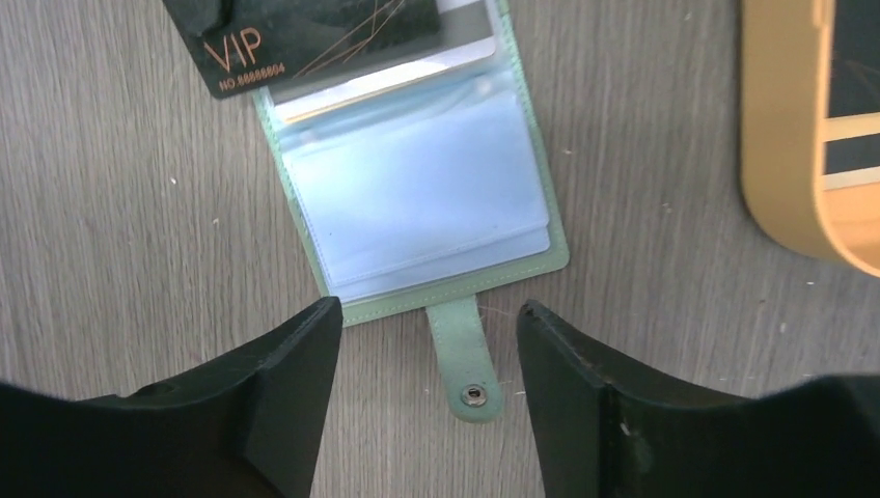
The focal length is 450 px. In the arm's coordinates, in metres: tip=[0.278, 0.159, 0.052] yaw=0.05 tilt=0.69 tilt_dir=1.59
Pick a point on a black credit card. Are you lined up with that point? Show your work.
Black credit card: pixel (260, 42)
Going straight down, the gripper lands at: (424, 282)
Error right in the picture: about -0.056 m
Error up in the picture: about 0.088 m
Picture right, in the arm's axes = (cos(yaw), sin(yaw)) = (cos(0.05), sin(0.05)) = (0.999, 0.050)
Picture up, in the arm's axes = (-sin(yaw), cos(yaw)) = (-0.050, 0.999)
Move = error right * picture right + error up * picture up = -0.056 * (0.999, 0.050) + 0.088 * (-0.050, 0.999) = (-0.060, 0.085) m
Target = tip + move = (0.278, 0.159) + (-0.060, 0.085) = (0.218, 0.244) m
Length of the move = sqrt((-0.060)^2 + 0.085^2) = 0.104 m
Lined up (within 0.02 m)? 0.104 >= 0.02, so no
